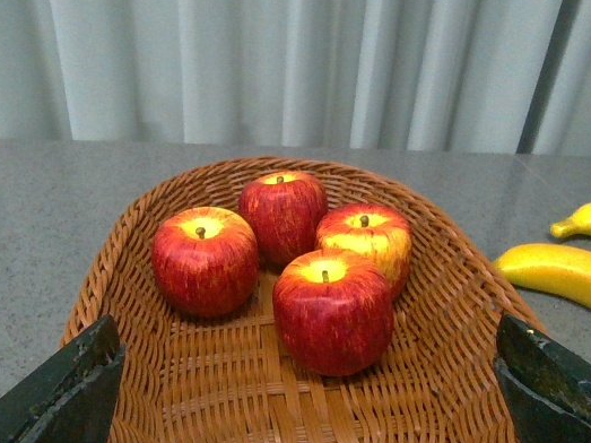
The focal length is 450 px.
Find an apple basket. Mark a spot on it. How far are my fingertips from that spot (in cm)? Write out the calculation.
Where the fingertips would meet: pixel (299, 322), depth ≈ 10.2 cm
Apple basket: pixel (218, 411), depth ≈ 24.8 cm
Ahead = object depth - fingertip depth = 24.8 - 10.2 = 14.6 cm
Right of the fingertips ≈ -3.2 cm
Down from the fingertips ≈ 8.0 cm
Distance = sqrt(ahead^2 + right^2 + down^2) = sqrt(14.6^2 + (-3.2)^2 + 8.0^2) = 17.0 cm
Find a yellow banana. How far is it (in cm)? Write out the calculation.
Position in the image: (582, 276)
Edges: (557, 294), (575, 248)
Span in the image = sqrt((575 - 557)^2 + (294 - 248)^2) = 49 px
Physical span ≈ 3.9 cm
Distance from the camera = focal length * physical span / span in the image = 450 * 3.9 / 49 = 35.8 cm
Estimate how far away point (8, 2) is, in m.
0.583
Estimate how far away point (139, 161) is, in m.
0.587
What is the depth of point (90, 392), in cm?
8.2
